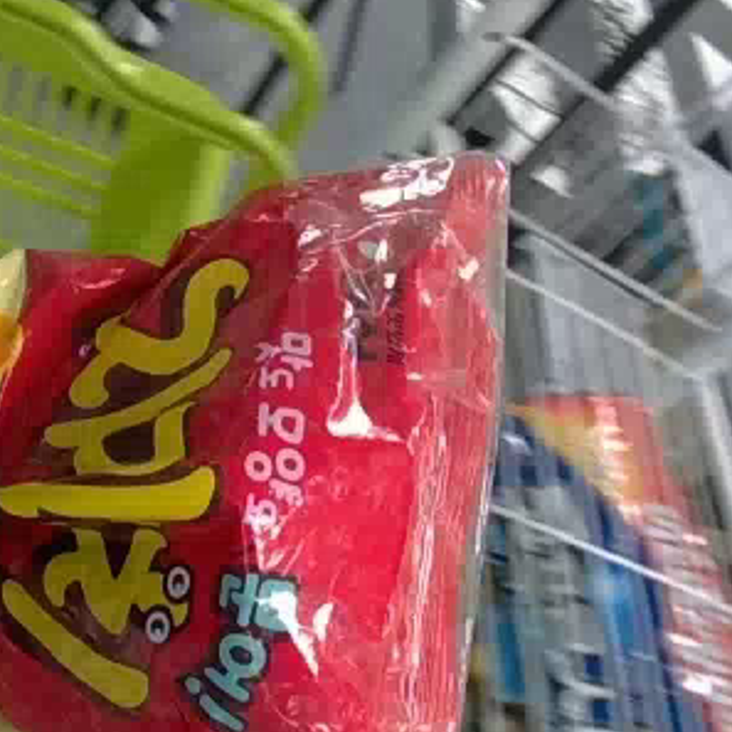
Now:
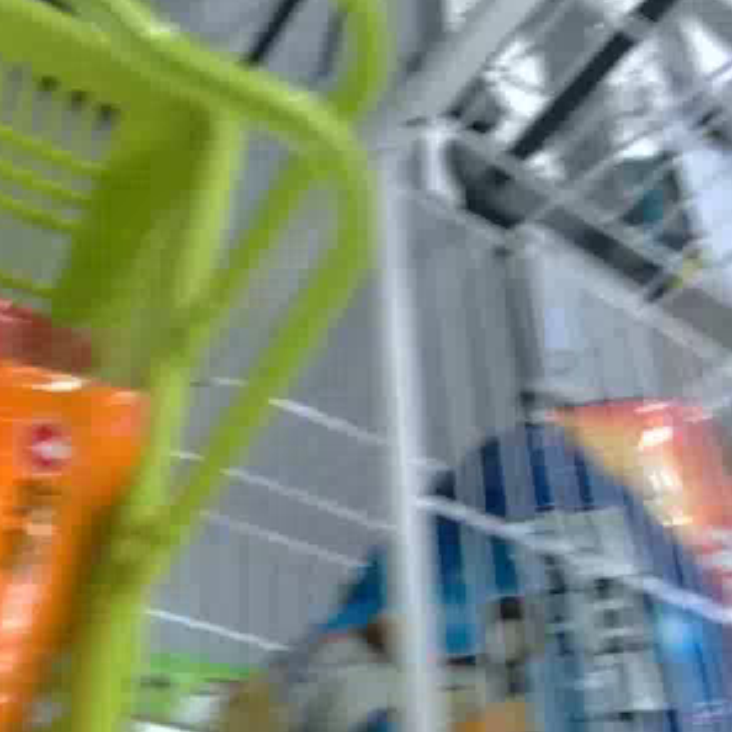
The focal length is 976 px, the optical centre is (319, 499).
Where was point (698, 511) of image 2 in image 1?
[638, 489]
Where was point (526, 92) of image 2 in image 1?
[534, 107]
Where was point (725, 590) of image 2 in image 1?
[658, 556]
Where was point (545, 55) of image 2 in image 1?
[553, 72]
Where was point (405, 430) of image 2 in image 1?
hidden
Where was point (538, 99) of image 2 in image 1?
[546, 115]
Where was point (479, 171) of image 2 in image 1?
hidden
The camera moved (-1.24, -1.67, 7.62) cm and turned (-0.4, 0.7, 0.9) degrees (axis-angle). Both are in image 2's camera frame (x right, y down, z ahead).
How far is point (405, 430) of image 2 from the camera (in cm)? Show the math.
In image 1: hidden, so can't triangulate
Estimated depth: about 32.6 cm
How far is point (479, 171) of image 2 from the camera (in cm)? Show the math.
In image 1: hidden, so can't triangulate
Estimated depth: about 243.1 cm
